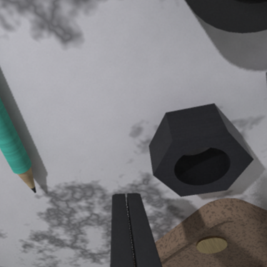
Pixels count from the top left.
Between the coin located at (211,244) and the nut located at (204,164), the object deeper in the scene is the coin.
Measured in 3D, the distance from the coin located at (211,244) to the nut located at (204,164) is 0.089 m.
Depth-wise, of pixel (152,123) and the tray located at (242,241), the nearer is pixel (152,123).
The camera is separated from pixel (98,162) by 0.153 m.
